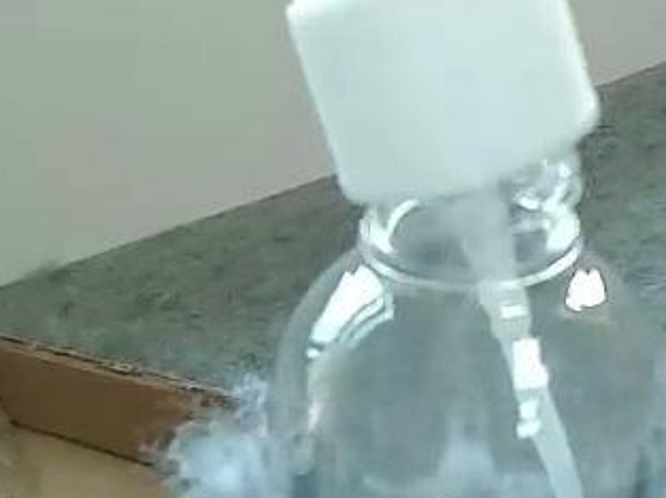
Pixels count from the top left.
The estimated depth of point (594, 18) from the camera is 48.4 cm.
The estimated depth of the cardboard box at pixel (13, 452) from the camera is 33.3 cm.
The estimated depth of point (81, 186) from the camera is 46.2 cm.
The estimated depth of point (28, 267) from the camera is 47.3 cm.
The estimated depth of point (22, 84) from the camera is 43.6 cm.
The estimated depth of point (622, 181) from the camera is 41.6 cm.
